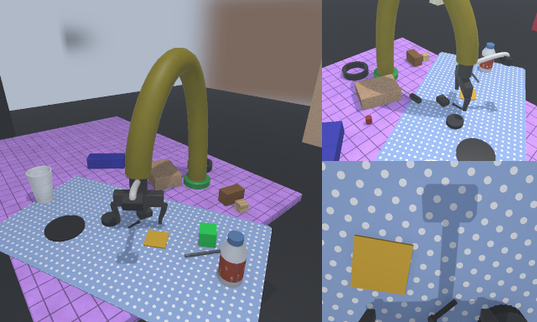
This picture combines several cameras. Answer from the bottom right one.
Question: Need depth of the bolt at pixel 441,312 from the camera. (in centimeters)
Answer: 17.7 cm.

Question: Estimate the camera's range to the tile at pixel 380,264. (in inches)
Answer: 6.4 in.

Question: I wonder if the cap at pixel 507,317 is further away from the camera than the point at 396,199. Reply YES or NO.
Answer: YES.

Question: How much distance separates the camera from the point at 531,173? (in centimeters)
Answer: 14.3 cm.

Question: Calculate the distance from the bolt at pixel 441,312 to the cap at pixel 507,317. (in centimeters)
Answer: 6.8 cm.

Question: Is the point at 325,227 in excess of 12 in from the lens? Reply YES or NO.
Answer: NO.

